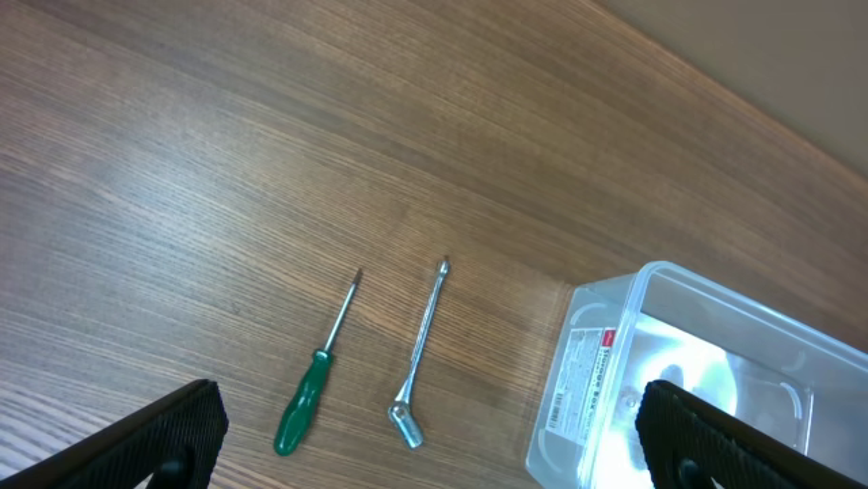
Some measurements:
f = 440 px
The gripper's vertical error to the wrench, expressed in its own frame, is 0.181 m down.
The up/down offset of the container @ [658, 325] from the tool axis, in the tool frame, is 0.171 m down.
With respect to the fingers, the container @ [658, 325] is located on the right.
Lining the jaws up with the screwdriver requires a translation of 0.096 m to the left and 0.171 m down.
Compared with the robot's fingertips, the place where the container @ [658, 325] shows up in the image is higher.
